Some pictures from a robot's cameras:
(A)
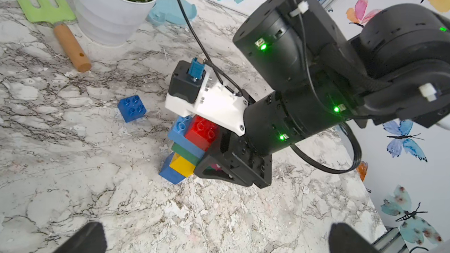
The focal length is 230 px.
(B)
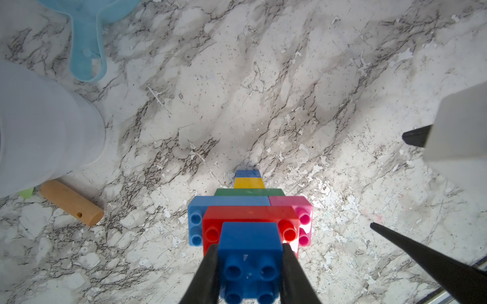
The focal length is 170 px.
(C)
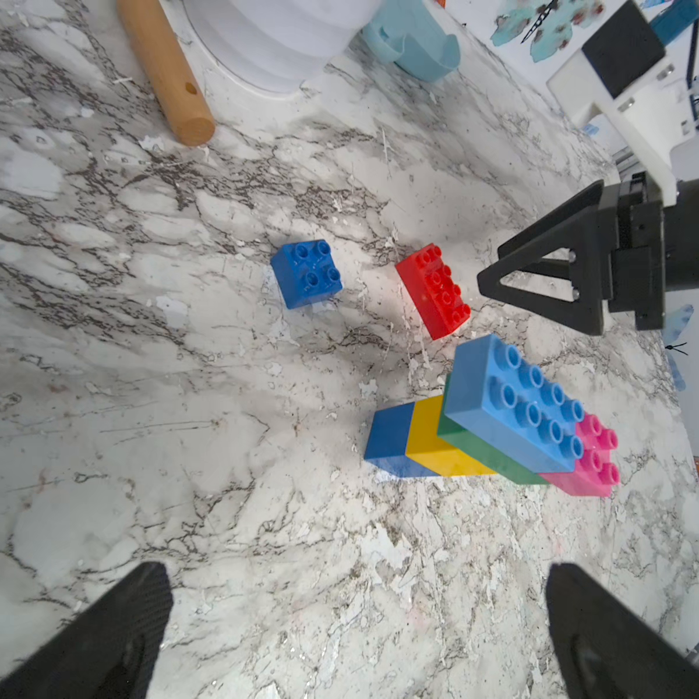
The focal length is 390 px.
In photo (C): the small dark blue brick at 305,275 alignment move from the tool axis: Left 2.8 cm, then up 2.6 cm
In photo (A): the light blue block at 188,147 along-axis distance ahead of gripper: 16.1 cm
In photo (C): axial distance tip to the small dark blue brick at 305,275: 15.8 cm
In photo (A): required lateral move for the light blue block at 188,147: Left
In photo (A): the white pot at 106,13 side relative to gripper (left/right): Left
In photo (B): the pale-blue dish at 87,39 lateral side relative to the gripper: Left
